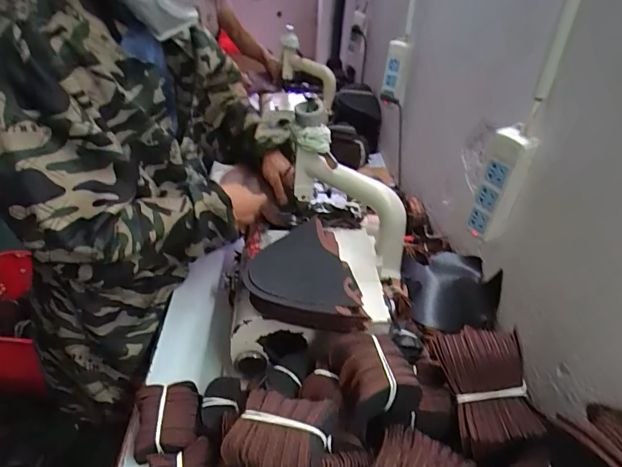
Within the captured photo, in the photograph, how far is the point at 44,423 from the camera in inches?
55.08

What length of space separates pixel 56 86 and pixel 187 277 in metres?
0.431

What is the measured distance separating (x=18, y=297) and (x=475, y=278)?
1692 millimetres

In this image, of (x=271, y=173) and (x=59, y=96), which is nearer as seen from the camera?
(x=59, y=96)

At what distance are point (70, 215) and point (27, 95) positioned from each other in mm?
148

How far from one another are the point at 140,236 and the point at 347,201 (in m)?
0.389

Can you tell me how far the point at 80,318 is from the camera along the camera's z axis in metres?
0.776

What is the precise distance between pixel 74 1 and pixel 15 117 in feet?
0.528

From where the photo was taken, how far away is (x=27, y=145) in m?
0.526

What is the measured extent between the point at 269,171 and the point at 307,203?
98 mm

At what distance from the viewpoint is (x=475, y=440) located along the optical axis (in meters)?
0.480

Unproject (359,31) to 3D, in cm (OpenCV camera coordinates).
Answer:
(19.4, -81.2, 175.5)

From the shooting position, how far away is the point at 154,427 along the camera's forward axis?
22.02 inches

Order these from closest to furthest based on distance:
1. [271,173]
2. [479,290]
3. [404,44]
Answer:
1. [479,290]
2. [271,173]
3. [404,44]

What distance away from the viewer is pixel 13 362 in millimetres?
1349

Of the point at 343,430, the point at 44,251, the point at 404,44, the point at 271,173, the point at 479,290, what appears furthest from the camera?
the point at 404,44

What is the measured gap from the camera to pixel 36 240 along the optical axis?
1.870 ft

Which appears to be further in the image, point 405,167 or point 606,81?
point 405,167

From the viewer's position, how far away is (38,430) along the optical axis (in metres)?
1.394

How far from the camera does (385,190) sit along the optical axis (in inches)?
28.01

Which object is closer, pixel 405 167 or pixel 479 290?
pixel 479 290

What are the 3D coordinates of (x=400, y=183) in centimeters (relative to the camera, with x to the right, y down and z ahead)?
(25.5, -14.2, 124.5)

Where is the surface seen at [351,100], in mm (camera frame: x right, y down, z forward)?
(139, -460, 1511)
